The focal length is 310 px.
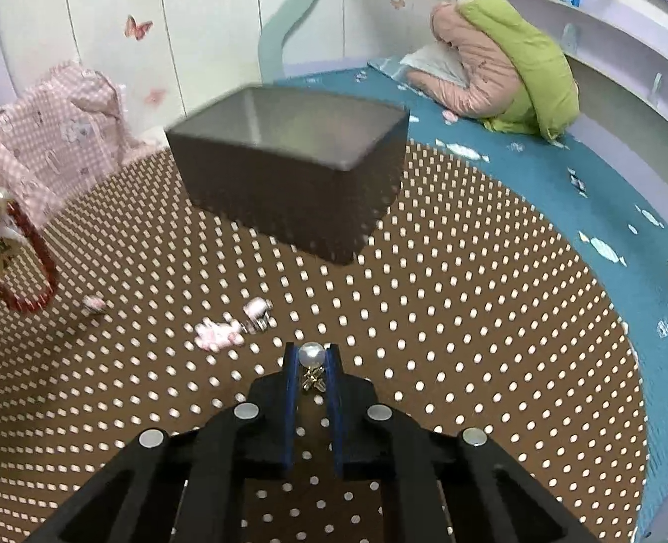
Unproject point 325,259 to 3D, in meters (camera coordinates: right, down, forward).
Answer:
(-0.005, -0.007, 0.190)

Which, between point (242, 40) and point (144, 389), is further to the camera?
point (242, 40)

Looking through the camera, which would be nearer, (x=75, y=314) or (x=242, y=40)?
(x=75, y=314)

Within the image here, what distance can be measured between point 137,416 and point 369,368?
12.5 cm

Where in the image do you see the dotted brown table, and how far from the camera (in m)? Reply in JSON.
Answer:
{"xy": [460, 300], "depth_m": 0.170}

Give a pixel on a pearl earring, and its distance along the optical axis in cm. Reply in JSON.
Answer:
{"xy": [311, 354], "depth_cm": 12.4}

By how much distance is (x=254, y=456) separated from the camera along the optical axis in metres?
0.064

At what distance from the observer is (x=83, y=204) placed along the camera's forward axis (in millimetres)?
245

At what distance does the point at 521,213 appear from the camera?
21.9 centimetres

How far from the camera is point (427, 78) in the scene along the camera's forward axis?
105.3 centimetres

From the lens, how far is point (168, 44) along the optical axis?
0.886 meters

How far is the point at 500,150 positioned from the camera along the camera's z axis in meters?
0.857

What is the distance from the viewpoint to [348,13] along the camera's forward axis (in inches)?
42.92

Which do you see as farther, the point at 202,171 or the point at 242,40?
the point at 242,40

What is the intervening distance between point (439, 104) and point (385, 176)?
1.151 m

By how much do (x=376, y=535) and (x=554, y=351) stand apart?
0.139 m

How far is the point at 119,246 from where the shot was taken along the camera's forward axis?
201 millimetres

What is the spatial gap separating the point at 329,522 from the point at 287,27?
1533mm

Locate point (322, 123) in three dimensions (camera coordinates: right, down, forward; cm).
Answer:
(-0.6, -8.7, 16.7)

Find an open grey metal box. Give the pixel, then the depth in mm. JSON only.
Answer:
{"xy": [290, 175], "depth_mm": 153}
